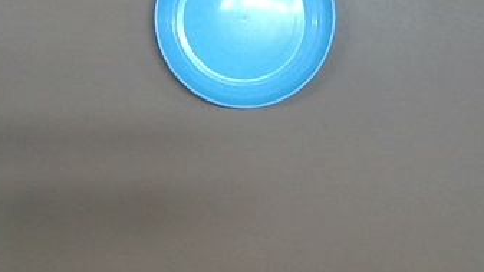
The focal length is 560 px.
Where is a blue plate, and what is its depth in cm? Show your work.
Location: (246, 16)
Opposite edges: (155, 17), (335, 17)
Size in pixels = 335 − 155 = 180 px
Real size ≈ 19.8 cm
Distance from the camera = focal length × real size ÷ size in pixels = 560 × 19.8 ÷ 180 = 61.6 cm
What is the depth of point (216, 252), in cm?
65.7
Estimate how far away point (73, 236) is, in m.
0.660
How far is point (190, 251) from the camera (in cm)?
65.7
